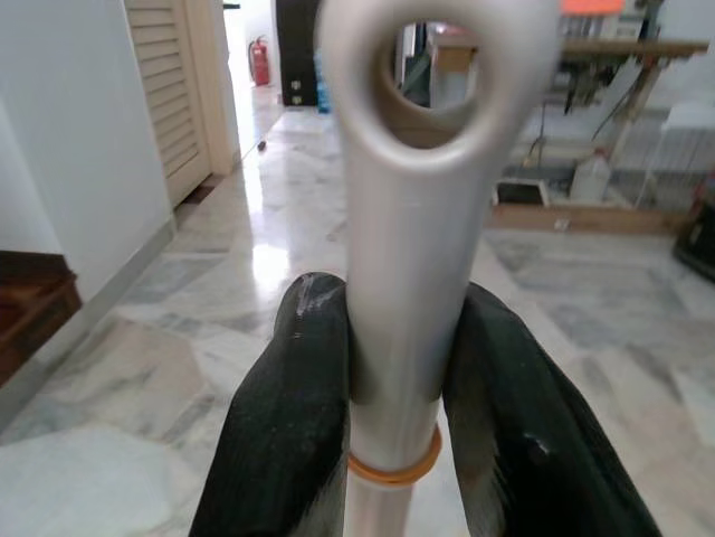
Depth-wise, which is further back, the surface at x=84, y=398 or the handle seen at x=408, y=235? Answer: the surface at x=84, y=398
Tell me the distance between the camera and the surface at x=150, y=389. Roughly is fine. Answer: roughly 1063 mm
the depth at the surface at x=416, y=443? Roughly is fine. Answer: roughly 97 mm
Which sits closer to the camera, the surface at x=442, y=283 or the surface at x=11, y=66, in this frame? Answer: the surface at x=442, y=283
